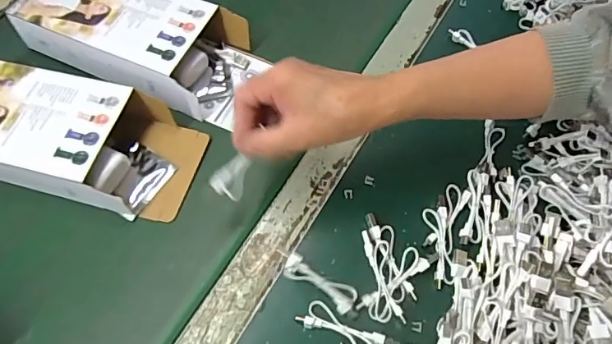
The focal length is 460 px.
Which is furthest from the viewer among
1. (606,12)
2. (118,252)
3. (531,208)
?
(118,252)

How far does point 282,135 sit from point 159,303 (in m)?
0.183

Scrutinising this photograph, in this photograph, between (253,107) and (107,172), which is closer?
(253,107)

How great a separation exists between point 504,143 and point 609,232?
127mm

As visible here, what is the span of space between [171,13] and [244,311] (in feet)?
0.989

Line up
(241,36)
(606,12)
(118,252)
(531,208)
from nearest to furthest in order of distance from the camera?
(606,12) → (531,208) → (118,252) → (241,36)

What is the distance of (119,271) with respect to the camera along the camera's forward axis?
428mm

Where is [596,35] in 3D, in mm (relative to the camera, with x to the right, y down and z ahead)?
(216, -101, 317)

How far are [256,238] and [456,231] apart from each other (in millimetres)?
176

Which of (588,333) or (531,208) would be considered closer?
(588,333)

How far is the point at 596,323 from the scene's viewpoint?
1.109 feet

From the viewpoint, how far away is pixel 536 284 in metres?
0.346

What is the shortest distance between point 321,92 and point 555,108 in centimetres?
19.6

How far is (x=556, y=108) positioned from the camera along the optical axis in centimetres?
35.9

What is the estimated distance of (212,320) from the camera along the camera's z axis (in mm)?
400

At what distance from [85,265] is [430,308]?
0.296 m

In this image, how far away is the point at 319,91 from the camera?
33.1 centimetres

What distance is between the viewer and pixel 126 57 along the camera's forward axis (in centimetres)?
46.2

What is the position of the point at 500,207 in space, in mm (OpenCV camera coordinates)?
(175, 31, 405)

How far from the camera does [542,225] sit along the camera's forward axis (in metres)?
0.381

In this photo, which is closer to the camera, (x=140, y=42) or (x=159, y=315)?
(x=159, y=315)

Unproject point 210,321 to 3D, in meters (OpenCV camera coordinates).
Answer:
(-0.075, 0.120, 0.400)

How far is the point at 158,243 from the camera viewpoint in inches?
17.12
